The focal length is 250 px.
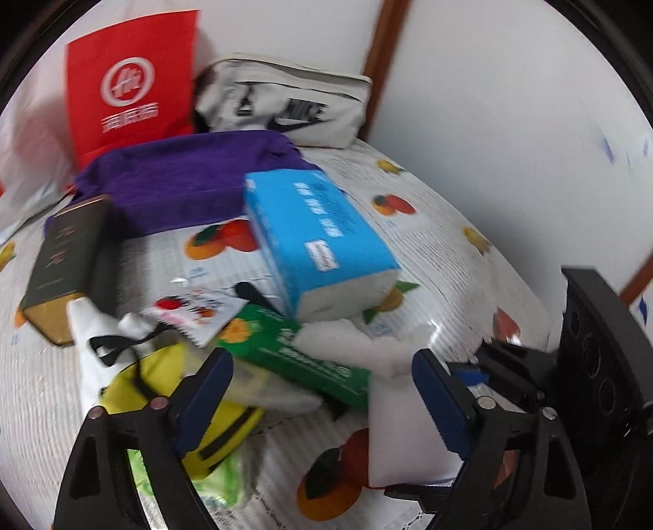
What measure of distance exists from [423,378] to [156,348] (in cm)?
15.0

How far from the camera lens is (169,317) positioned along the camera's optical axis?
139mm

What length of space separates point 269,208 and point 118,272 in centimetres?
16.0

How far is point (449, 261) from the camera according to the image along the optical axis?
0.999ft

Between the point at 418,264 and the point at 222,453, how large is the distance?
27.2cm

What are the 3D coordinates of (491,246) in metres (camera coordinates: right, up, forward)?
(0.303, 0.067, 0.372)

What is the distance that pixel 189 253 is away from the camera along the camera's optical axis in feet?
0.726

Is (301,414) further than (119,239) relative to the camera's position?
No

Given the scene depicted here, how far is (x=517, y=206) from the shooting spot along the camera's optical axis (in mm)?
416

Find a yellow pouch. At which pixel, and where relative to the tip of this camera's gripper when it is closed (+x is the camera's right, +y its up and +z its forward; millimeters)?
(228, 429), offset (-46, -37, -28)

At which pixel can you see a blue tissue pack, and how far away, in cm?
[318, 241], 18.1 cm

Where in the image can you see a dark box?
(65,265)

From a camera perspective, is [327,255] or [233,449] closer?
[233,449]

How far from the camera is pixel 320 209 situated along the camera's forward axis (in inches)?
8.06

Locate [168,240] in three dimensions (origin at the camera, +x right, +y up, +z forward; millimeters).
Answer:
(-161, 45, 225)

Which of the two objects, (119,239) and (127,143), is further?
(127,143)

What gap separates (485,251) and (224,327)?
393 millimetres

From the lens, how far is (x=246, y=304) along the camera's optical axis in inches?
7.22

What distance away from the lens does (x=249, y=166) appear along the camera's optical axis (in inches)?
13.31

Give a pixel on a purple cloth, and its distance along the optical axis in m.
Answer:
[184, 179], 0.291 m

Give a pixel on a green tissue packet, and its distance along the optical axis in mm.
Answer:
[301,351], 159 mm

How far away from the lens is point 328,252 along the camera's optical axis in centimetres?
17.6
